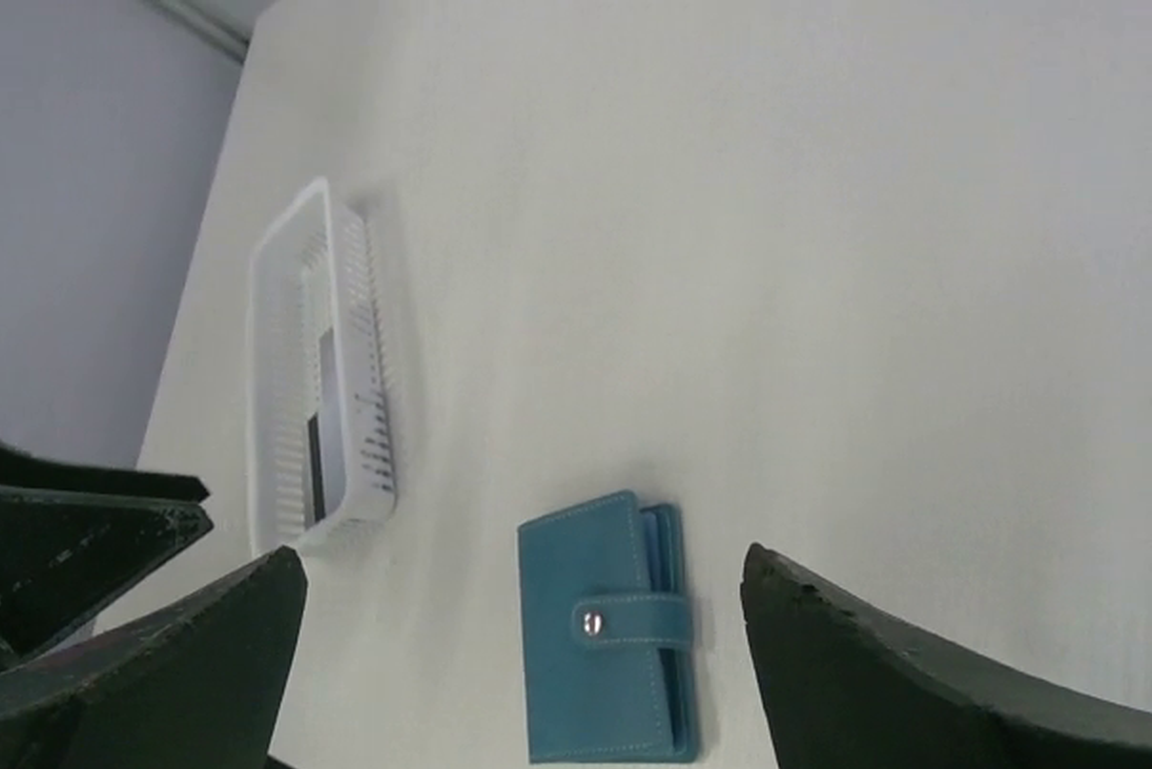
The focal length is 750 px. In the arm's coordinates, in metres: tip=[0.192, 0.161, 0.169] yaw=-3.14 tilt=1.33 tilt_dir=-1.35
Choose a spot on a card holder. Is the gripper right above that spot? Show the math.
Card holder: at (609, 653)
Going straight down, the gripper lands at: (827, 648)
Gap right in the image ≈ -0.081 m
Gap up in the image ≈ 0.003 m
Image right, in the arm's axes = (cos(yaw), sin(yaw)) = (cos(-3.14), sin(-3.14)) = (-1.000, -0.002)
Image up, in the arm's axes = (-sin(yaw), cos(yaw)) = (0.002, -1.000)
Move = gap right * image right + gap up * image up = -0.081 * (-1.000, -0.002) + 0.003 * (0.002, -1.000) = (0.081, -0.003) m
Goal = tip + move = (0.192, 0.161) + (0.081, -0.003) = (0.273, 0.158) m
Length of the move = sqrt(0.081^2 + (-0.003)^2) = 0.081 m
Lined up (within 0.02 m)? 0.081 >= 0.02, so no
